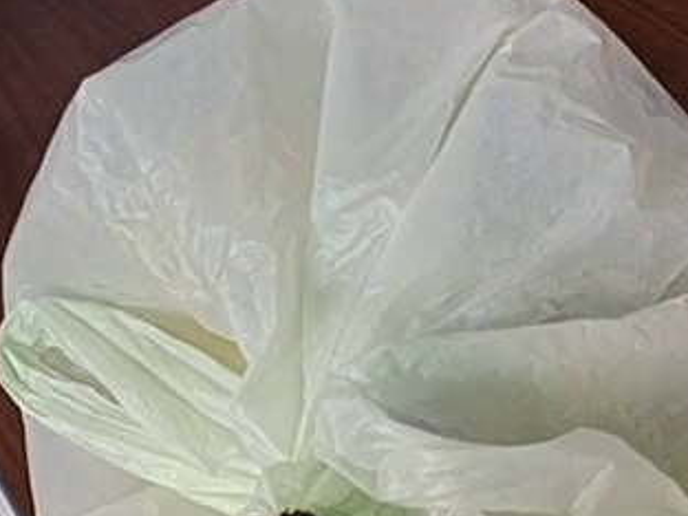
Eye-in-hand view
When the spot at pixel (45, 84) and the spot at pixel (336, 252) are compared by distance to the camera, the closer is the spot at pixel (336, 252).
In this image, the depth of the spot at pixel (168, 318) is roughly 16.4 centimeters.
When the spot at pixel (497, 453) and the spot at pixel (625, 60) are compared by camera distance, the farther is the spot at pixel (625, 60).
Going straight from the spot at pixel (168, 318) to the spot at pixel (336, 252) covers 5.0 centimeters.
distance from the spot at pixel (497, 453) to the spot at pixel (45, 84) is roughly 30.4 centimeters
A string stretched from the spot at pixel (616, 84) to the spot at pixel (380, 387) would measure 7.1 centimeters.
